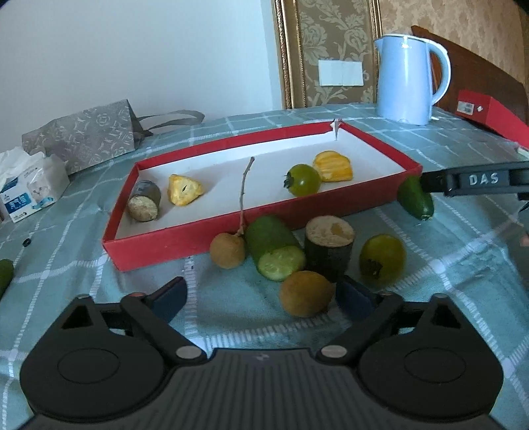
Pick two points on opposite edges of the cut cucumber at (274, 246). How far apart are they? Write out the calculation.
Physical size ≈ 3.2 cm
Endpoints: (253, 259), (293, 235)
Apparent size = √((293 − 253)² + (259 − 235)²) = 47 px
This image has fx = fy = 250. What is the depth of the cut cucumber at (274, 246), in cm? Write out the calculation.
Depth = focal length × physical size / apparent size = 250 × 3.2 / 47 = 17.0 cm
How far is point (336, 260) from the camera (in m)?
0.15
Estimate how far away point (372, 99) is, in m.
0.77
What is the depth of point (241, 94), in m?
0.74
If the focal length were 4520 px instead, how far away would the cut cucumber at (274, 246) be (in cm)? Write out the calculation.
Depth = focal length × physical size / apparent size = 4520 × 3.2 / 47 = 307.7 cm
